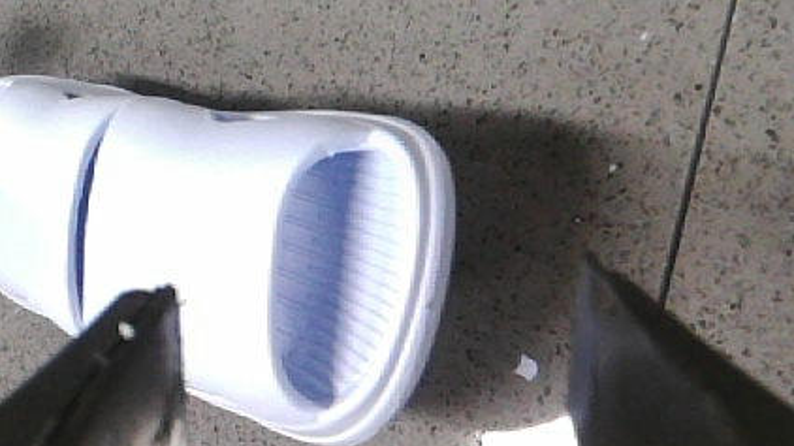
Determine the axial distance between the fingertips and the slippers near (228, 232).
A. 14.5 centimetres B. 7.0 centimetres
A

How far do I need to slide sideways to line up with the slippers near (228, 232)?
A. 4.1 centimetres right B. 4.1 centimetres left
B

